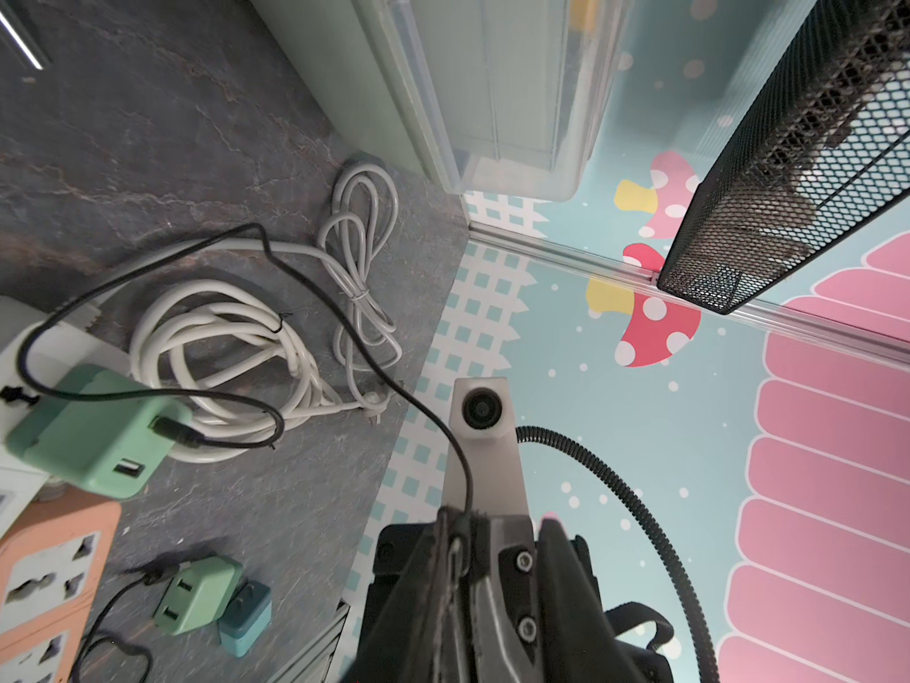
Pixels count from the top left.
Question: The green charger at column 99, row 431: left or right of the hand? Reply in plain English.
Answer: Relative to my fingers, the green charger at column 99, row 431 is on my left.

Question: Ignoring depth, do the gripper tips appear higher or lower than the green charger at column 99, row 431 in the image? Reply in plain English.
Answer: In the image, the gripper tips appear lower than the green charger at column 99, row 431.

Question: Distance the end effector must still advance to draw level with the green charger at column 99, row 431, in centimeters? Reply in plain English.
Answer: Measured along the approach axis, the fingertips are short of the green charger at column 99, row 431 by 5.9cm.

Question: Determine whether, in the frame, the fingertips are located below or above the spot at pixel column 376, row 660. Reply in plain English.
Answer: The fingertips appear above the spot at pixel column 376, row 660 in the frame.

